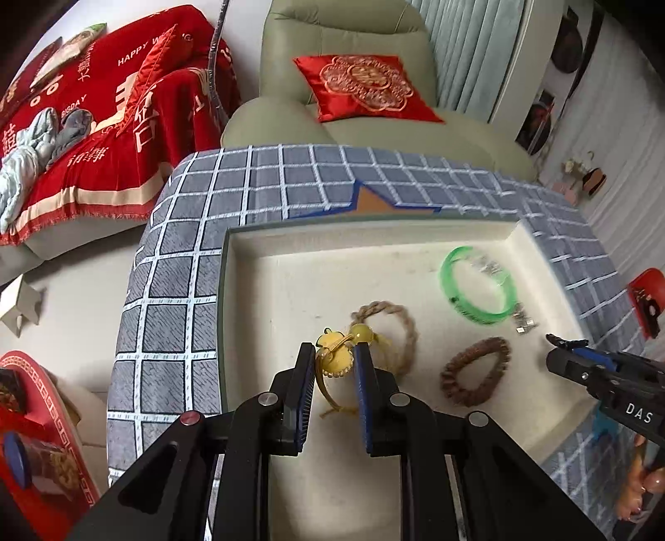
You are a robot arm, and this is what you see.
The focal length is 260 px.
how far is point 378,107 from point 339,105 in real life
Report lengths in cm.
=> 11.4 cm
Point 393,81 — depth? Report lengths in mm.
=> 637 mm
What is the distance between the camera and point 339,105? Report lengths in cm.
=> 60.3 cm
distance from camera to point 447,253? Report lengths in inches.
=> 8.6 in
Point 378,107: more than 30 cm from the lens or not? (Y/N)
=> Y
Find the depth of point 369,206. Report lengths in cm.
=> 24.3 cm
